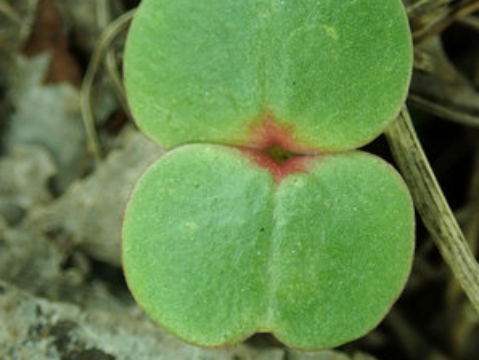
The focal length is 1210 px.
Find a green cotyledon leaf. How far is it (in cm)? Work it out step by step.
Location: (267, 245)
Edges: (122, 245), (412, 248)
Span in the image = √((412 - 122)² + (248 - 245)²) = 290 px
Real span ≈ 1.5 cm
Depth = focal length × real span / span in the image = 1210 × 1.5 / 290 = 6.3 cm
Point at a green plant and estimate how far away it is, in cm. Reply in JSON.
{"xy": [269, 147], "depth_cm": 6.5}
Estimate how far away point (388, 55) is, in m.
0.06
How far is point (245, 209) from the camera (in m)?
0.06
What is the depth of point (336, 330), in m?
0.06
